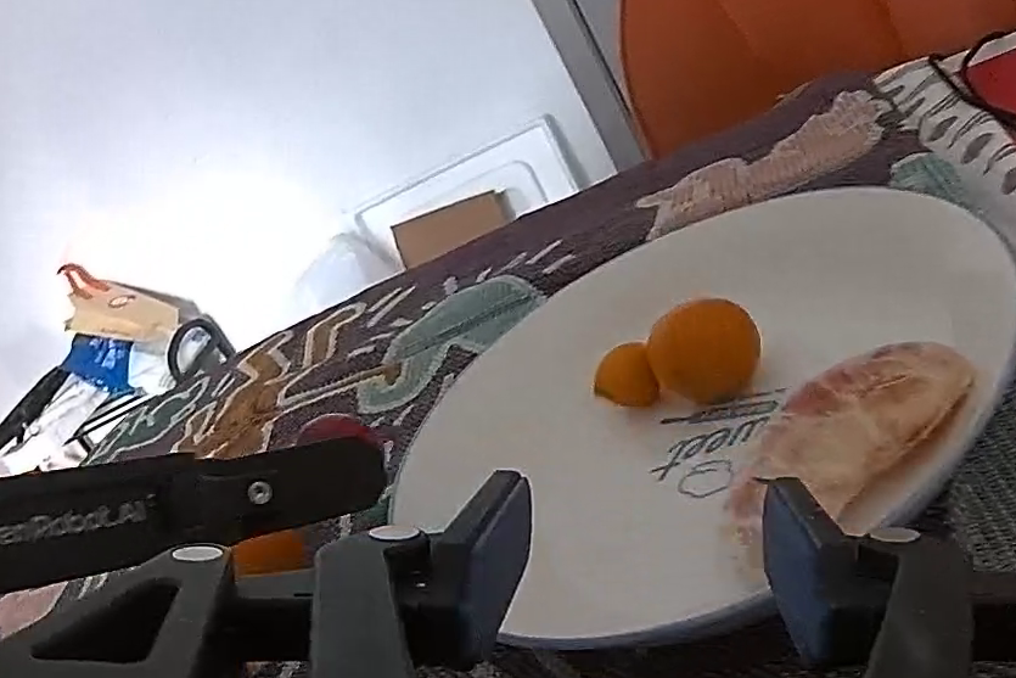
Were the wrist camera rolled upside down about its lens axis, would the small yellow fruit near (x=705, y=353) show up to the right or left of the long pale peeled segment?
right
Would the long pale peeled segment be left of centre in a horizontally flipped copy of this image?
yes
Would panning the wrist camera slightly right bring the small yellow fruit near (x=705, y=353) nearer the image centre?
yes
